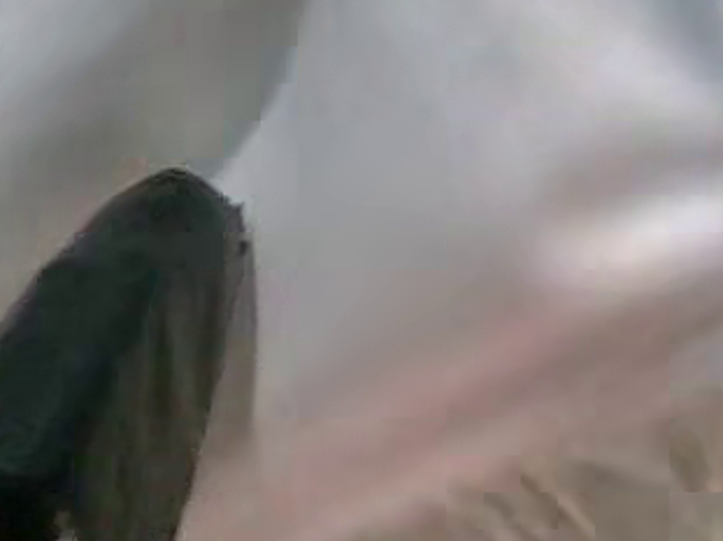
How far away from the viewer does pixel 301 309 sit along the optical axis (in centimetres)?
10.6

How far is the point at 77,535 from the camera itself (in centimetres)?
6.3

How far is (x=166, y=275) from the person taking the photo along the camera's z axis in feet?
0.26

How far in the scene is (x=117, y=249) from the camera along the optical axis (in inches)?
3.15

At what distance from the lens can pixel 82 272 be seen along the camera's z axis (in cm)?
7.5

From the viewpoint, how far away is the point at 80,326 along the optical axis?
69mm

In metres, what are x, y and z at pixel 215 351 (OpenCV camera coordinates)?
(-0.014, 0.008, 0.093)

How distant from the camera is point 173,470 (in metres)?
0.08

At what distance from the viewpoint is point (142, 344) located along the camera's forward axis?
0.07 meters

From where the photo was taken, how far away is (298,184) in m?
0.11
